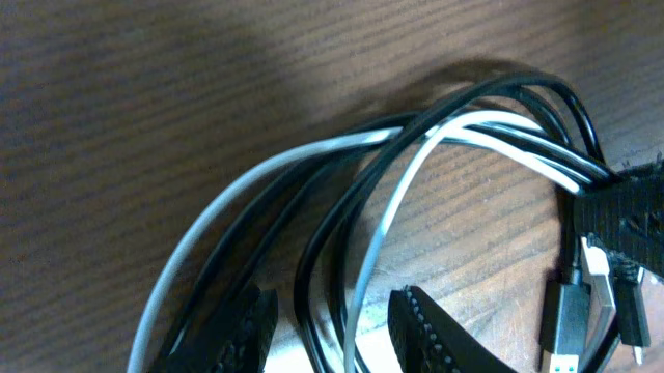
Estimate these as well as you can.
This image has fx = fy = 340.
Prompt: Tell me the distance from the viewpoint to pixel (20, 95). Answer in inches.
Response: The camera sees pixel (20, 95) at a depth of 3.3 in.

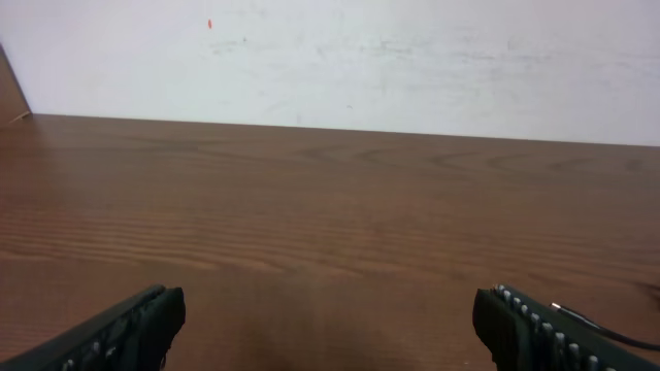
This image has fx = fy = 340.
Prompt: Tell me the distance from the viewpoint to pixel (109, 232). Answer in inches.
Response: The camera sees pixel (109, 232) at a depth of 13.7 in.

